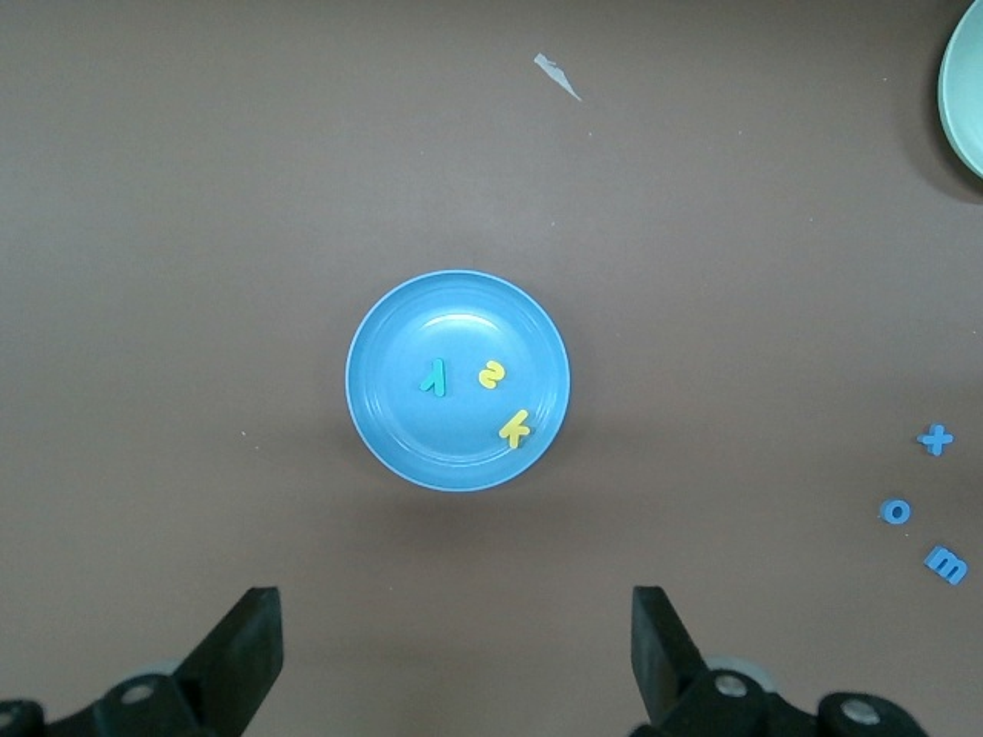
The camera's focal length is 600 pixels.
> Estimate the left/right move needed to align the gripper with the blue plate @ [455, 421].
1.1 inches to the left
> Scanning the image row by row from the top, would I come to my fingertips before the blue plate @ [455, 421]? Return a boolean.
false
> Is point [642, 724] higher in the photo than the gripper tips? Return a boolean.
false
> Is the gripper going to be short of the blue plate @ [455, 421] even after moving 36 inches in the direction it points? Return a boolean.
false
